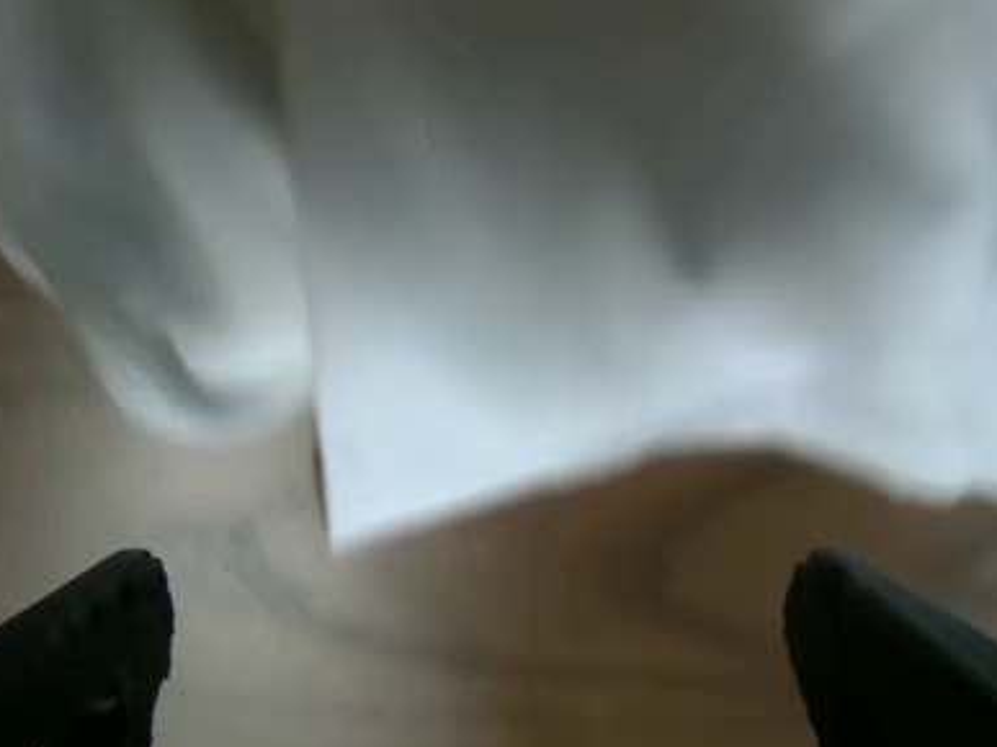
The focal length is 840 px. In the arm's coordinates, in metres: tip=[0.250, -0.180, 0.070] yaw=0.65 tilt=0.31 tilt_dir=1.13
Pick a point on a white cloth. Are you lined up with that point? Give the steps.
White cloth: pixel (794, 122)
Spot straight below the gripper: (370, 339)
Gap right in the picture: about 0.092 m
Gap up in the picture: about 0.042 m
Picture right, in the arm's axes = (cos(yaw), sin(yaw)) = (cos(0.65), sin(0.65)) = (0.796, 0.605)
Picture up, in the arm's axes = (-sin(yaw), cos(yaw)) = (-0.605, 0.796)
Move = gap right * picture right + gap up * picture up = 0.092 * (0.796, 0.605) + 0.042 * (-0.605, 0.796) = (0.048, 0.089) m
Target = tip + move = (0.250, -0.180) + (0.048, 0.089) = (0.298, -0.091) m
Length of the move = sqrt(0.048^2 + 0.089^2) = 0.101 m
Lined up (within 0.02 m)? 0.101 >= 0.02, so no
